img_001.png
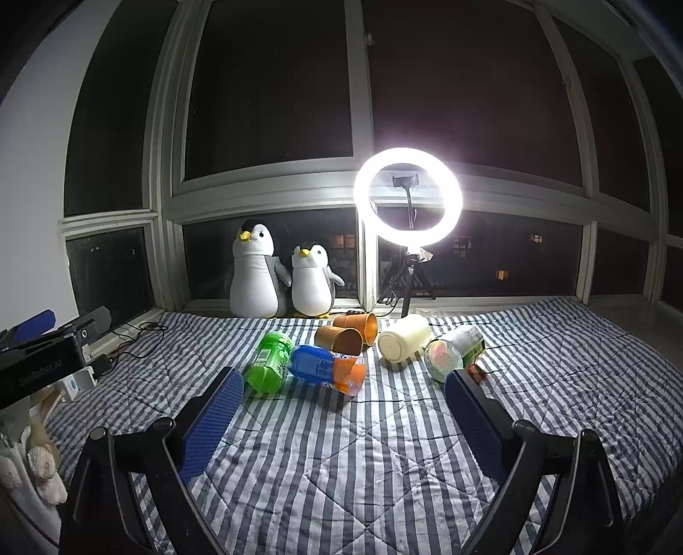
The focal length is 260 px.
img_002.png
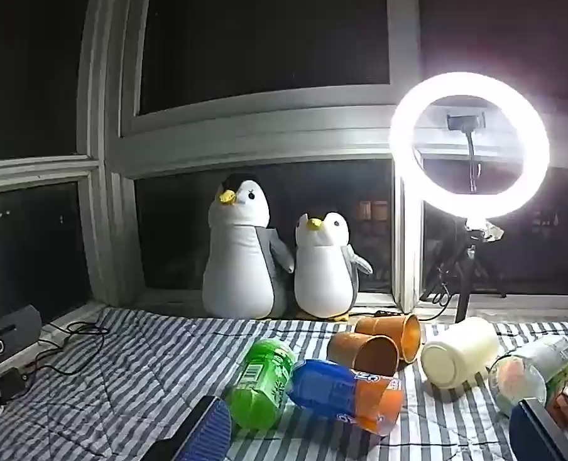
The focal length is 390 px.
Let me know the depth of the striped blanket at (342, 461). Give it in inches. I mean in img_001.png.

11.3 in

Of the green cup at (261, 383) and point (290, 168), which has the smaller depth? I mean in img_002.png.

the green cup at (261, 383)

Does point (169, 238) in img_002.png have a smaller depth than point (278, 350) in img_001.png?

no

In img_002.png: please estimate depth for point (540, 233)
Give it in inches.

28.1 in

